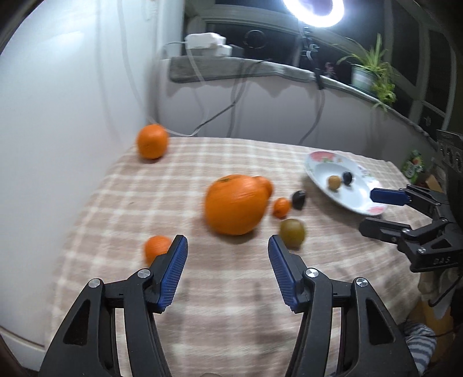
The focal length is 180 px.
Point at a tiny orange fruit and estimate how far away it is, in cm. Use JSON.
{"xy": [158, 245], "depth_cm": 14.8}
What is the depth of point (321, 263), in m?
0.18
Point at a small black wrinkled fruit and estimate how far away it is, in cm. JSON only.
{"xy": [299, 195], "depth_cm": 23.9}
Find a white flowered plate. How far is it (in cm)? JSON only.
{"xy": [322, 164], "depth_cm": 31.7}
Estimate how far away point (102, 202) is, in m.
0.22
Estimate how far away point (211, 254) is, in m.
0.18
